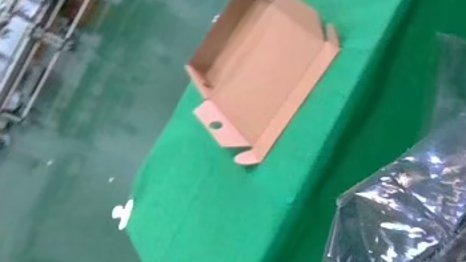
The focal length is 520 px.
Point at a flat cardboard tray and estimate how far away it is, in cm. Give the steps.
Location: (261, 71)
Opposite edges: (209, 134), (301, 2)
Apparent size = √((301 − 209)² + (134 − 2)²) = 161 px
True size ≈ 29.5 cm
Depth = focal length × true size ÷ apparent size = 520 × 29.5 ÷ 161 = 95.3 cm
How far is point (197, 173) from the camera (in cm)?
106.2
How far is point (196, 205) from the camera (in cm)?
101.5
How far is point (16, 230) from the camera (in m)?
5.164
